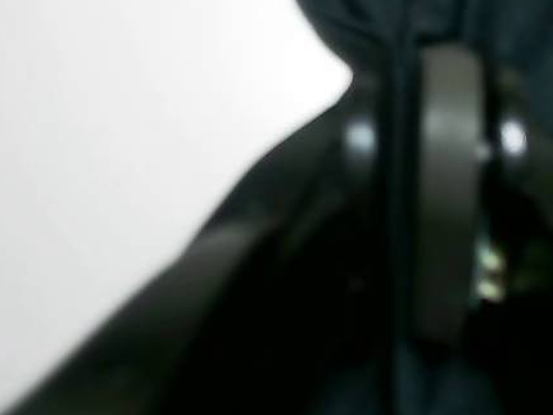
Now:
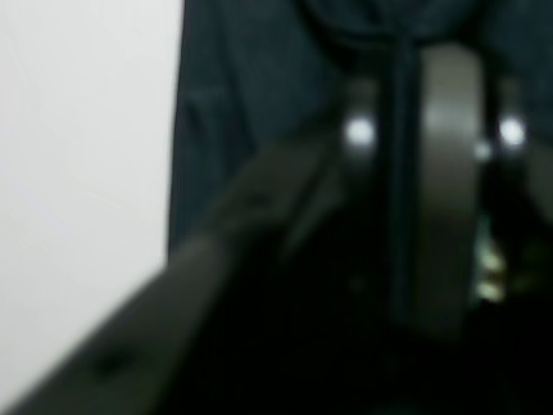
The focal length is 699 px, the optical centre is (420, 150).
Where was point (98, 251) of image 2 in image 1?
out of view
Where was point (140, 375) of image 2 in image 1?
on the gripper
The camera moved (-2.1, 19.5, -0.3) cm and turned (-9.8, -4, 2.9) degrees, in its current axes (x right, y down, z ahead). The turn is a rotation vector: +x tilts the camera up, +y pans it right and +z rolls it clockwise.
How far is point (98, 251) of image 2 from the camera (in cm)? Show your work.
In image 1: out of view, so can't triangulate
Depth ≈ 13.5 cm
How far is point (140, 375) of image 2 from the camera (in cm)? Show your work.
In image 1: it moves with the camera, so can't triangulate
Depth ≈ 6.2 cm
